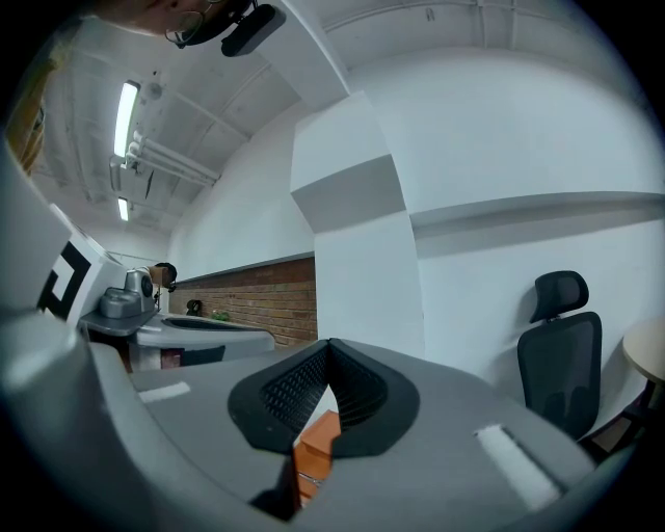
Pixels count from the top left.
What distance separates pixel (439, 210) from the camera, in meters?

0.494 m

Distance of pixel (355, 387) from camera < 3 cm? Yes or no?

No

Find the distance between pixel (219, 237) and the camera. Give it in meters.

1.346 m

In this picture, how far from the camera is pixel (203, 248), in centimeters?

157.5 cm

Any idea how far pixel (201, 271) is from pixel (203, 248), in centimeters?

28.4 cm

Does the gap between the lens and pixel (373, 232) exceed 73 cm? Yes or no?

No

